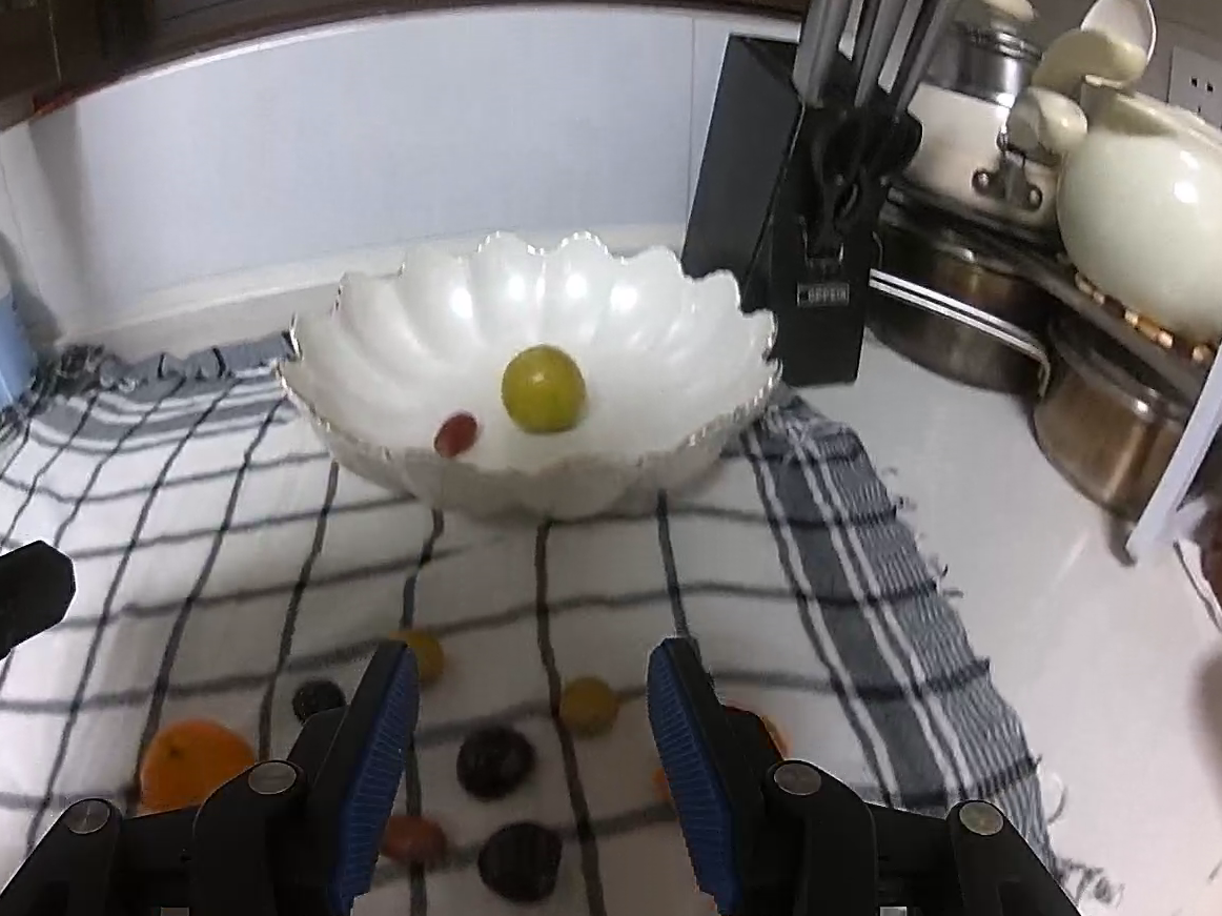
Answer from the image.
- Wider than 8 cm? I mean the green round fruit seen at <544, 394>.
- nope
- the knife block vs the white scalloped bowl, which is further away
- The white scalloped bowl is more distant.
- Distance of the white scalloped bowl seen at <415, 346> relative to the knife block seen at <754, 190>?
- ~24.7 cm
